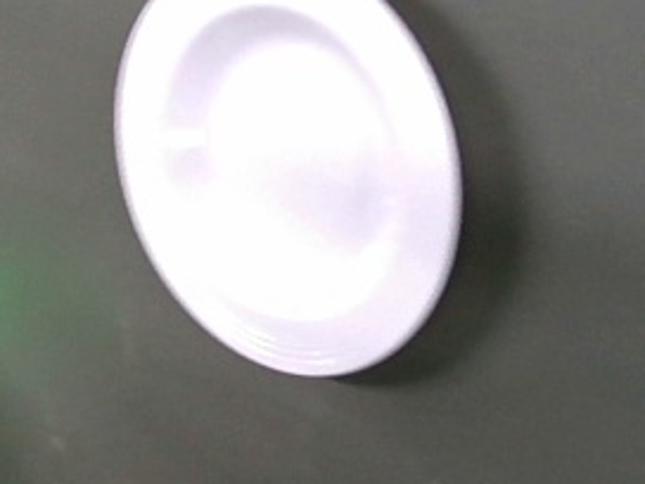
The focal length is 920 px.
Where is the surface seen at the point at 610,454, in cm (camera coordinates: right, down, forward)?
(12.6, 9.3, 41.7)

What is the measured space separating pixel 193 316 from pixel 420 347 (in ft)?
0.537

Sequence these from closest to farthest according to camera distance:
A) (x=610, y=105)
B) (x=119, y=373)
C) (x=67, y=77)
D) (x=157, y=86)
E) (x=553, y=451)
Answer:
1. (x=610, y=105)
2. (x=553, y=451)
3. (x=157, y=86)
4. (x=67, y=77)
5. (x=119, y=373)

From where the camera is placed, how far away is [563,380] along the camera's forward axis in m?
0.422

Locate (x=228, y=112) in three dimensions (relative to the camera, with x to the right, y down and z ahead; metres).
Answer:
(-0.051, -0.070, 0.491)

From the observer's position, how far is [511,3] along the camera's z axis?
390 millimetres

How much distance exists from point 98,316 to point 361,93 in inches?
11.51

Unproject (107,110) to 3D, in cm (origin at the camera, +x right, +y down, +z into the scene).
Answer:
(-13.6, -8.3, 56.8)

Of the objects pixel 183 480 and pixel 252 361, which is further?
pixel 183 480

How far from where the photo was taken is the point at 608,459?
16.48 inches

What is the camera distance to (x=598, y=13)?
36.9 cm

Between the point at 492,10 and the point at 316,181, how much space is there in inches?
4.89

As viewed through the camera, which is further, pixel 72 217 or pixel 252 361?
pixel 72 217

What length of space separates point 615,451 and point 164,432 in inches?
12.22

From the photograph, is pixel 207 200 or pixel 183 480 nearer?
pixel 207 200

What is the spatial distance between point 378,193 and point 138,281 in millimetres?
218

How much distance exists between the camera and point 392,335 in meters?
0.432

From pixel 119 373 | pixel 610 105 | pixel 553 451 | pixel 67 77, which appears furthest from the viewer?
pixel 119 373

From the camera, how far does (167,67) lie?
484 millimetres

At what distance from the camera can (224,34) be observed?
0.464 meters

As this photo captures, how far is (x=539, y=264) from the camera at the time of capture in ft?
1.361

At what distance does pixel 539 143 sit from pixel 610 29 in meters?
0.056

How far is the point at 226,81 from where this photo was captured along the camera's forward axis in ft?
1.584
